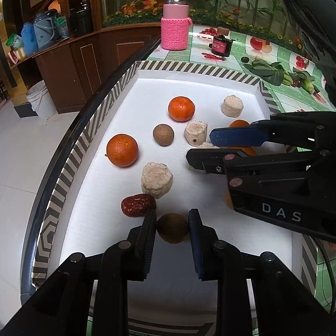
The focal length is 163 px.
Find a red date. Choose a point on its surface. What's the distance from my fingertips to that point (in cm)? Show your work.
Where the fingertips would meet: pixel (171, 214), depth ≈ 13.1 cm
Red date: pixel (137, 205), depth ≈ 12.5 cm
Ahead = object depth - fingertip depth = 12.5 - 13.1 = -0.6 cm
Right of the fingertips ≈ -2.7 cm
Down from the fingertips ≈ -0.8 cm
Total distance = sqrt(ahead^2 + right^2 + down^2) = sqrt((-0.6)^2 + (-2.7)^2 + (-0.8)^2) = 2.9 cm
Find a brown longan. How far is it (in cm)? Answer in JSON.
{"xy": [171, 227], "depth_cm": 11.3}
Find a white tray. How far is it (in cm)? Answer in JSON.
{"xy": [153, 70], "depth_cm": 24.2}
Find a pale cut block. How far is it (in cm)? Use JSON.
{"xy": [156, 179], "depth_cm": 13.5}
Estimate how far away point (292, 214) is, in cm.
5.0
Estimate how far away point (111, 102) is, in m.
0.179
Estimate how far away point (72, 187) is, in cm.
12.8
